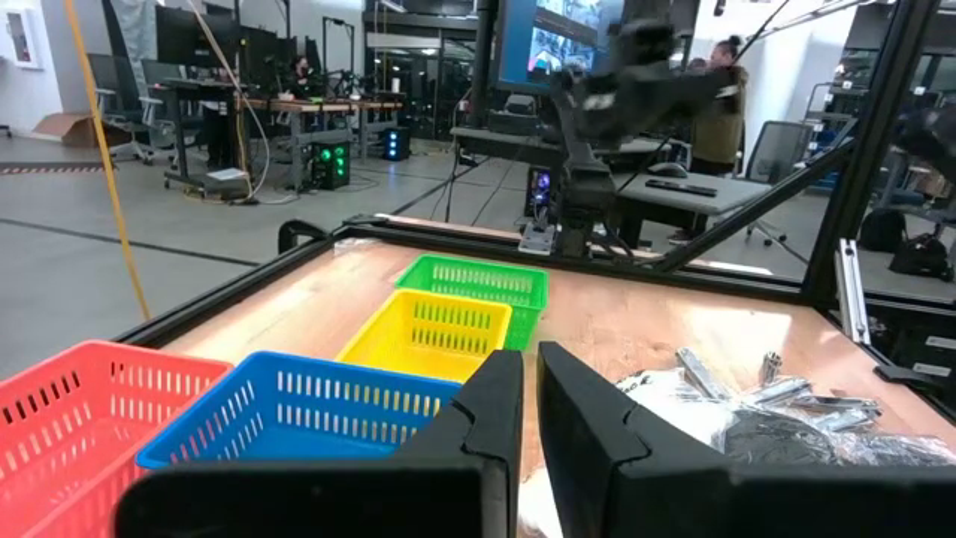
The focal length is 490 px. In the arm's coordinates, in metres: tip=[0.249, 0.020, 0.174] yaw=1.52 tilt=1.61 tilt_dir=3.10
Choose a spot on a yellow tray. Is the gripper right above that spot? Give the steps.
Yellow tray: pixel (433, 334)
Spot straight below the gripper: below the picture
Gap right in the picture ≈ -0.046 m
Gap up in the picture ≈ 0.331 m
Picture right, in the arm's axes = (cos(yaw), sin(yaw)) = (cos(1.52), sin(1.52)) = (0.051, 0.999)
Picture up, in the arm's axes = (-sin(yaw), cos(yaw)) = (-0.999, 0.051)
Move = gap right × picture right + gap up × picture up = -0.046 × (0.051, 0.999) + 0.331 × (-0.999, 0.051) = (-0.333, -0.029) m
New position = tip + move = (0.249, 0.020) + (-0.333, -0.029) = (-0.084, -0.009) m
Distance to move = √((-0.333)² + (-0.029)²) = 0.334 m
Lined up (within 0.02 m)? 0.334 ≥ 0.02, so no
